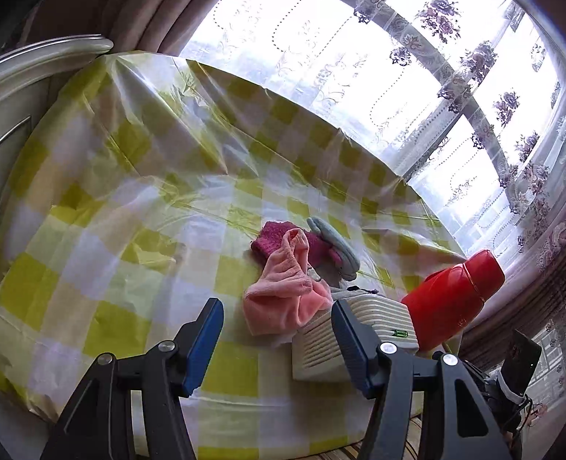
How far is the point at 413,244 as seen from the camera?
540 mm

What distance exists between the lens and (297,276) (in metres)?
0.238

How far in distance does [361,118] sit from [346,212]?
0.285 metres

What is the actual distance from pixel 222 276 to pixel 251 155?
0.299 meters

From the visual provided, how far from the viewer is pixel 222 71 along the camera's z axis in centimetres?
42.0

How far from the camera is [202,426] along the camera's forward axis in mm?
128

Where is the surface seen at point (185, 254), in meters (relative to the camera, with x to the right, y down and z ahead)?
(-0.115, 0.029, 0.251)

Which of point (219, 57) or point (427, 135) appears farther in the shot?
point (427, 135)

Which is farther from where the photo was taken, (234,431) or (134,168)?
(134,168)

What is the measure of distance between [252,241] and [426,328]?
0.353m

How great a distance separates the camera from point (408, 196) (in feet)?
2.175

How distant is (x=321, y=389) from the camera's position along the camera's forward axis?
8.28 inches

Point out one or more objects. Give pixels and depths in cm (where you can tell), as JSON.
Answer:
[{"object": "magenta towel", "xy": [269, 239], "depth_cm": 33.5}, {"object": "pale blue pouch", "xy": [335, 242], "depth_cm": 35.5}, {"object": "pink cloth", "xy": [286, 297], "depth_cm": 21.7}, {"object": "white appliance", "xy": [318, 350], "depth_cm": 18.5}, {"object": "white cabinet", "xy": [15, 99]}]

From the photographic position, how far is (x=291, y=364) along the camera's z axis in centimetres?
21.9

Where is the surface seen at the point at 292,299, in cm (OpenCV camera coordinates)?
(1.0, 7.0, 22.1)

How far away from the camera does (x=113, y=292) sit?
167 mm

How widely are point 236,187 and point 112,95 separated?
0.898 feet

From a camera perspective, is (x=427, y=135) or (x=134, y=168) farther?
(x=427, y=135)
